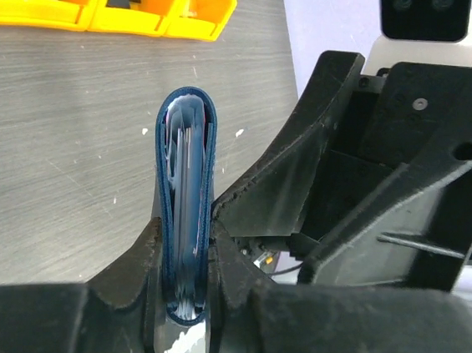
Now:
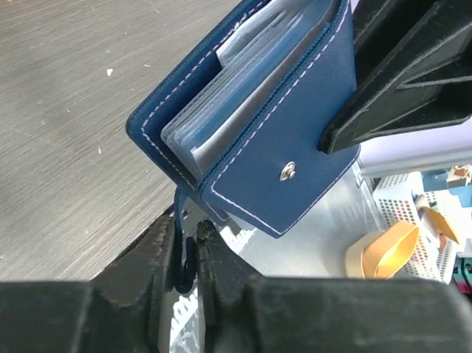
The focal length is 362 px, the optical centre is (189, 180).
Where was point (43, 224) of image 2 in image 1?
[44, 258]
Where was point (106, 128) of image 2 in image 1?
[126, 181]
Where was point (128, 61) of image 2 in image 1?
hidden
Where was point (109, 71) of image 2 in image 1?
[144, 130]
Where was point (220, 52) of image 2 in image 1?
moved
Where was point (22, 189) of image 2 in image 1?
[36, 219]
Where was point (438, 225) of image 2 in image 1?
hidden
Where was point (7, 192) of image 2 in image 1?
[22, 218]
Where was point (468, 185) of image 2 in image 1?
hidden
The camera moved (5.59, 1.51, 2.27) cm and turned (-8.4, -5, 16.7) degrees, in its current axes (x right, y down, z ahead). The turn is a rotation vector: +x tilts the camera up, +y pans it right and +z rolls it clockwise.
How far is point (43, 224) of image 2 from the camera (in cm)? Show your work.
Same point in image 1: (44, 258)
Lens distortion: small
With the camera's turn undone = (44, 258) rotated by (8.4, 5, -16.7) degrees = (102, 235)
Parallax in x = 102 − 43 = 59 px
Pixels from centre = 102 − 189 = -87 px
Depth = (focal length × move right − pixels from centre × move ahead) ÷ parallax = (362 × 5.59 − (-87) × 2.27) ÷ 59 = (2023.58 − (-197.49)) ÷ 59 = 2221.07 ÷ 59 = 37.6 cm
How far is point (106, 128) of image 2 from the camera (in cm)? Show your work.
Same point in image 1: (126, 181)
Lens distortion: small
With the camera's turn undone = (126, 181) rotated by (8.4, 5, -16.7) degrees = (153, 142)
Parallax in x = 153 − 106 = 47 px
Pixels from centre = 153 − 189 = -36 px
Depth = (focal length × move right − pixels from centre × move ahead) ÷ parallax = (362 × 5.59 − (-36) × 2.27) ÷ 47 = (2023.58 − (-81.72)) ÷ 47 = 2105.3 ÷ 47 = 44.8 cm
